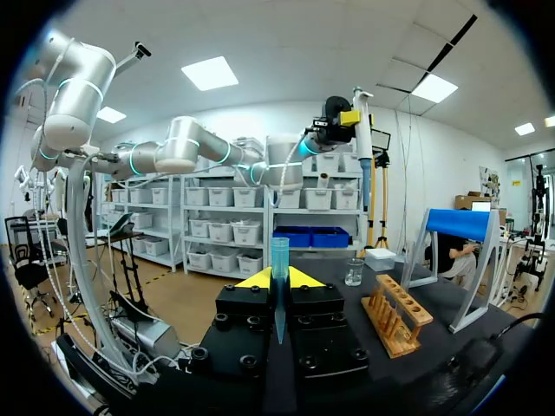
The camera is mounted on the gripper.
Q1. Based on this photo, what's the distance between the surface at (296, 253) and the surface at (244, 100)?
A1. 2.42m

Q2. Need depth of the surface at (159, 182) from the camera.
A2. 2.69m

Q3. What's the z-distance of the surface at (287, 126) from the camera?
A3. 2.57m

Q4. I need to know which is nearer the camera, the surface at (283, 353) or the surface at (312, 252).
A4. The surface at (283, 353)

Q5. I want to know how far the surface at (296, 253) is from the camera.
A5. 2.31m

Q6. If I'm looking through this camera, how far away is the surface at (395, 208)?
A6. 2.36m

